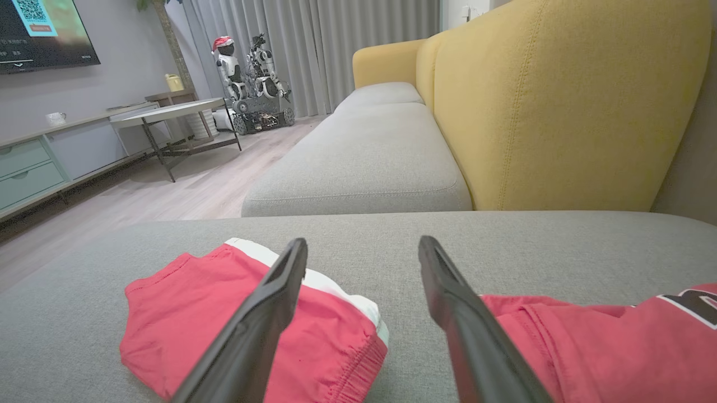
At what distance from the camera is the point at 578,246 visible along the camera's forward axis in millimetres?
315

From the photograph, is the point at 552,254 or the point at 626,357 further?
the point at 552,254

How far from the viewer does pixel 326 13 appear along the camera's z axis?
3.104 m

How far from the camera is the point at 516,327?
0.183 meters

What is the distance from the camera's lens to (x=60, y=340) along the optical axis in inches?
11.28

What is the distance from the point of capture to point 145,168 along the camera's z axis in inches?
93.70

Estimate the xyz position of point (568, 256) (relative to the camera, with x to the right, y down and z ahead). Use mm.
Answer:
(232, 36, 300)

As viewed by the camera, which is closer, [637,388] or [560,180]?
[637,388]

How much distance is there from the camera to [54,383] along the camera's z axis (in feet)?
0.792

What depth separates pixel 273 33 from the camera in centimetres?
324.5

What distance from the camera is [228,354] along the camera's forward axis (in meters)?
0.061

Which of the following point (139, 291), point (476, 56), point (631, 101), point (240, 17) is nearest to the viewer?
point (139, 291)

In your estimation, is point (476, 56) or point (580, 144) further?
point (476, 56)

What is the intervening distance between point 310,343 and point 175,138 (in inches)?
135.62

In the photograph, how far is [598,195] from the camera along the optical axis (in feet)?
1.572

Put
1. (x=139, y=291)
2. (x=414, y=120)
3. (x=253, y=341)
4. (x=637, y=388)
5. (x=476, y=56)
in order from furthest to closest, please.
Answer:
1. (x=414, y=120)
2. (x=476, y=56)
3. (x=139, y=291)
4. (x=637, y=388)
5. (x=253, y=341)

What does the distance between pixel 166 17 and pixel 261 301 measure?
3917 mm

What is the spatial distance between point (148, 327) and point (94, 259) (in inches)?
12.02

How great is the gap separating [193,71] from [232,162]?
1.943 meters

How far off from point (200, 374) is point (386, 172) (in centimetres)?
61.3

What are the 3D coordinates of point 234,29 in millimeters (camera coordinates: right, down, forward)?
(-1497, -2358, 3266)

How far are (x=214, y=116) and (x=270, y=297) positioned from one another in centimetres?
390.2

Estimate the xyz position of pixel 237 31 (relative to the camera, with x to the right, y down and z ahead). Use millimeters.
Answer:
(-1468, -2339, 3280)
